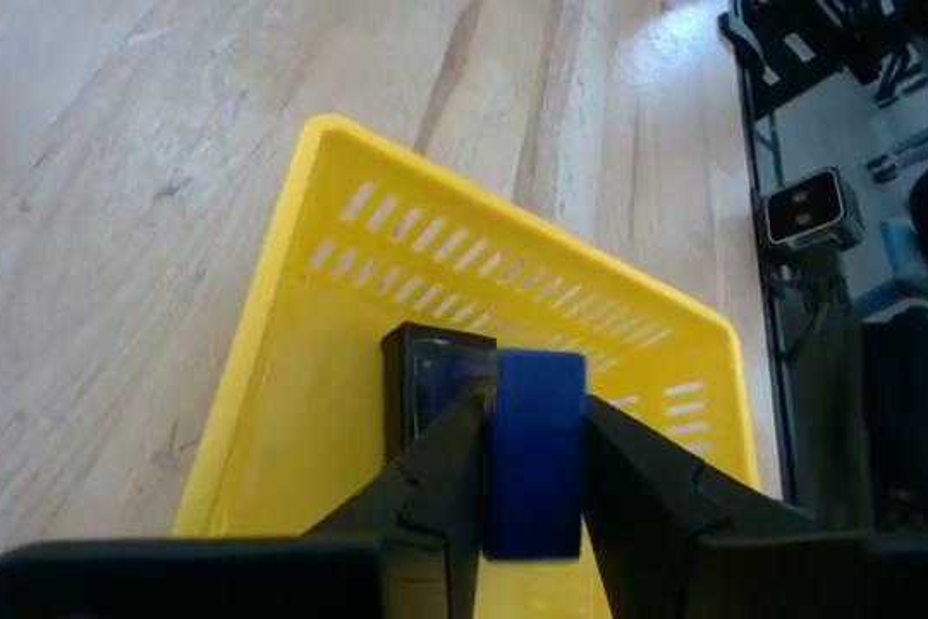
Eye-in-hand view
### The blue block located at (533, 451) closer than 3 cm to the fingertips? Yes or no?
Yes.

